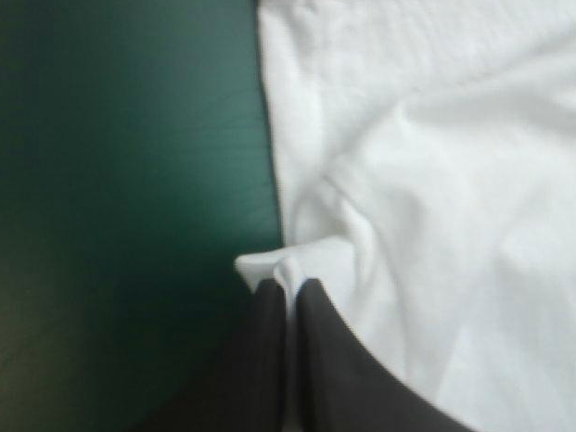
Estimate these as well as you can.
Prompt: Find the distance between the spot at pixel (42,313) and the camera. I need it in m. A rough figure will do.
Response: Approx. 0.16 metres

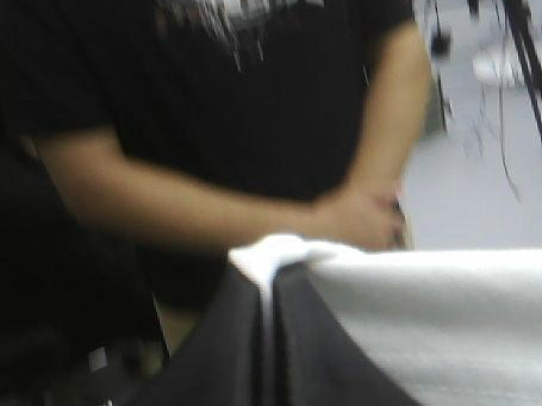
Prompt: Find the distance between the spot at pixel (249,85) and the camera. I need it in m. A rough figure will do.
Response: Approx. 0.63 metres

